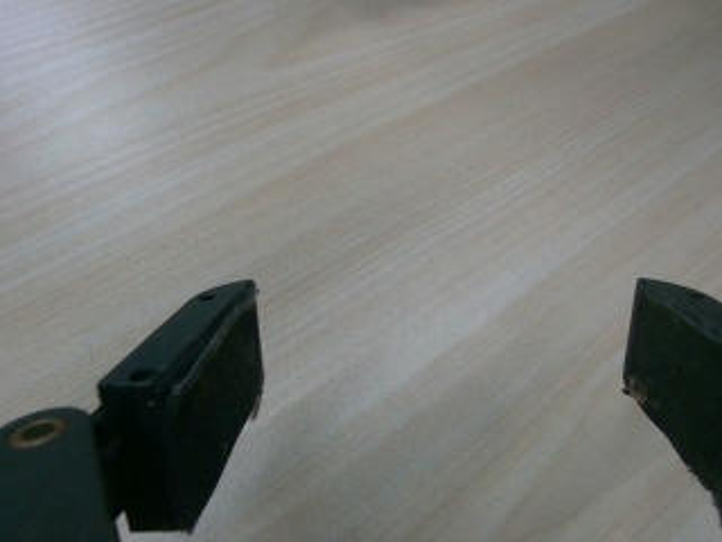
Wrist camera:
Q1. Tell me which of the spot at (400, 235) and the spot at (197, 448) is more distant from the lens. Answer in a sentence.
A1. The more distant is the spot at (400, 235).

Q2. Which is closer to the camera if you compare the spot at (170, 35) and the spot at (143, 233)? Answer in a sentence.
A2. That's the spot at (143, 233).

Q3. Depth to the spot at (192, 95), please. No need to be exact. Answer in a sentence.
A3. That's 19 centimetres.

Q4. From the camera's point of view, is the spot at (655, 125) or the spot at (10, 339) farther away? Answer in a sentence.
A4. The spot at (655, 125) is the farther one.

